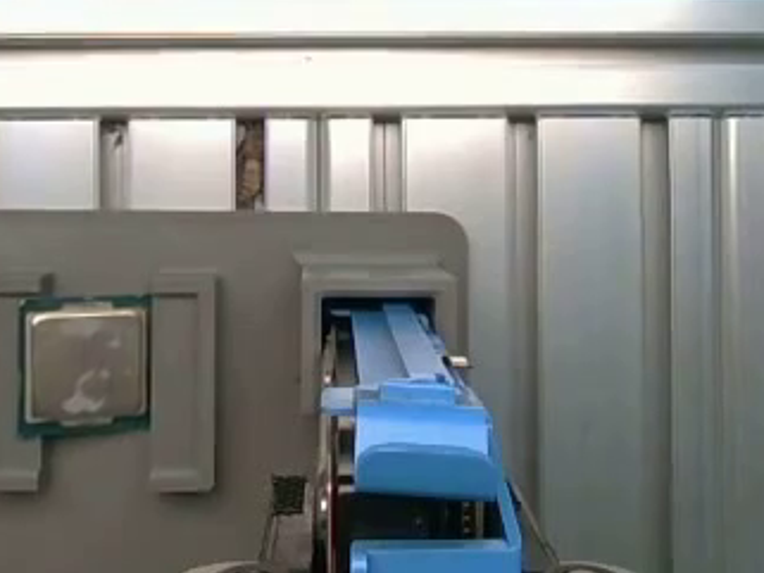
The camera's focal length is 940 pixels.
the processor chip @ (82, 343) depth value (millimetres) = 256
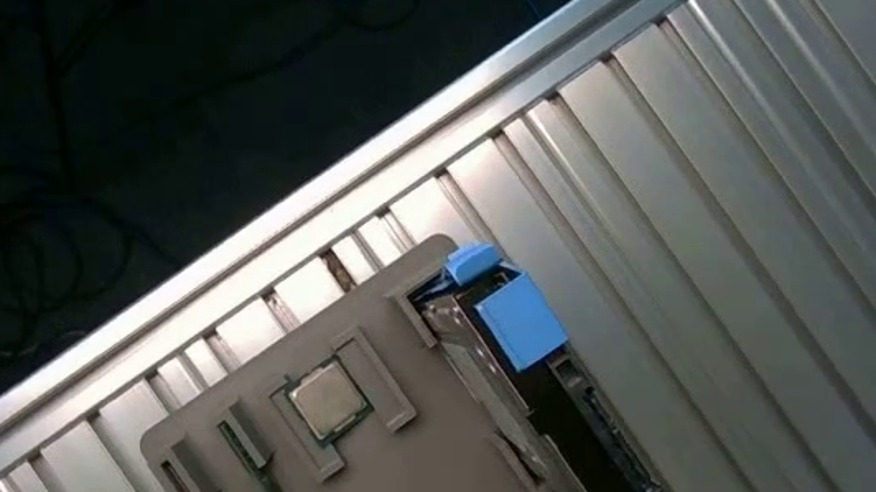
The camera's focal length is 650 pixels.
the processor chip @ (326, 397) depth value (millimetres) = 349
